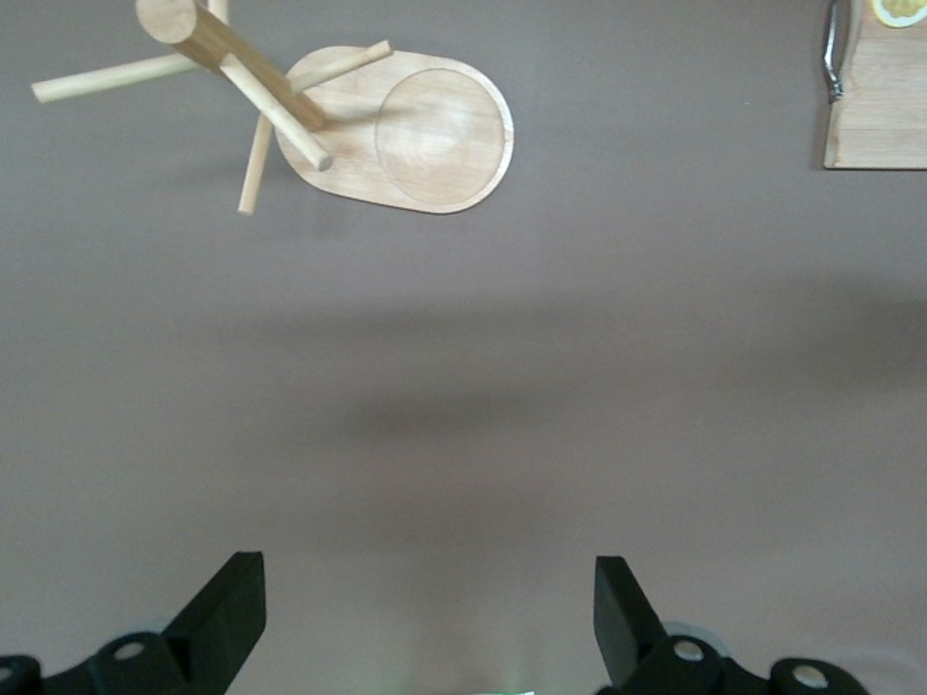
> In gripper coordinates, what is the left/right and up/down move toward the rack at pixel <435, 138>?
0.020 metres left / 0.228 metres up
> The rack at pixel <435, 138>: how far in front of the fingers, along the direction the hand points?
roughly 0.372 metres
